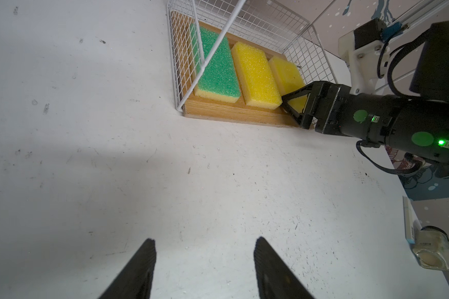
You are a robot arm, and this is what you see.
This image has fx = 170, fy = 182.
<question>relative position of the yellow sponge seen at column 259, row 87 wrt fingertips in gripper coords
1) right 95 mm / down 42 mm / forward 236 mm 2) left 95 mm / up 42 mm / forward 236 mm 3) right 95 mm / up 42 mm / forward 236 mm 4) left 95 mm / down 42 mm / forward 236 mm</question>
<answer>3</answer>
<question>Estimate the left/right move needed to align the gripper with the green sponge seen at column 217, row 85.
1) right 22 mm 2) left 22 mm</question>
<answer>1</answer>
<question>Determine the axial distance between the fingertips and the green sponge seen at column 217, row 85.
1) 409 mm 2) 191 mm</question>
<answer>2</answer>
